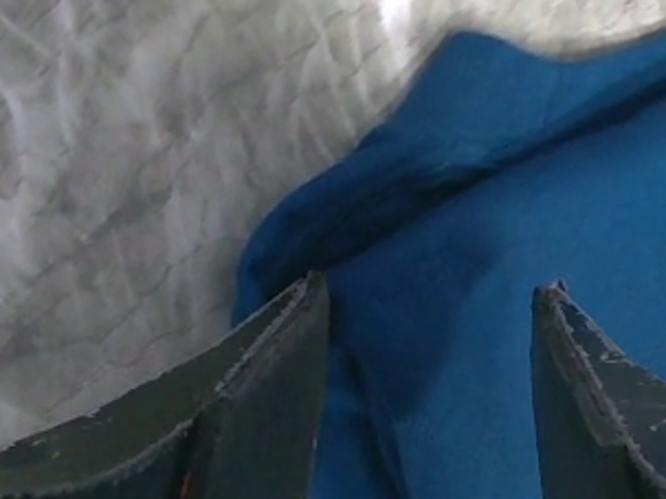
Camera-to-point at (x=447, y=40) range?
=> 16.8 centimeters.
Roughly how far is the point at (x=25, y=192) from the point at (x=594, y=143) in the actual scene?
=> 11.1 centimeters.
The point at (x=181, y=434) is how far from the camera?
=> 8.7 centimeters.
